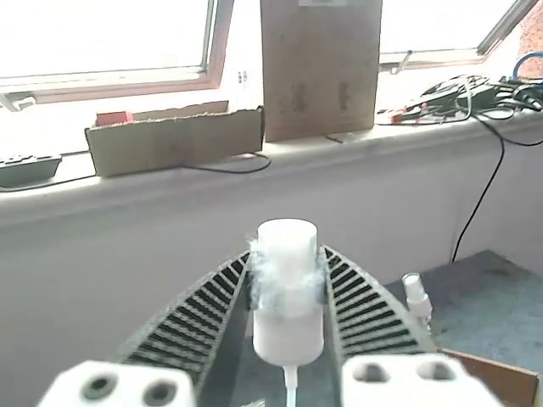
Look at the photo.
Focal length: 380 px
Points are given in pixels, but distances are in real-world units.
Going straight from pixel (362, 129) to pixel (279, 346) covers 50.0 cm.
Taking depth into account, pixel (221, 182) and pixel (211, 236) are 7.7 cm apart.
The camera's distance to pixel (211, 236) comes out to 49.9 cm.
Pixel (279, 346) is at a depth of 12.9 cm.
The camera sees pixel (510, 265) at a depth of 72.5 cm.
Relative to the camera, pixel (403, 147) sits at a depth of 59.3 cm.
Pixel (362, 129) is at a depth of 58.2 cm.
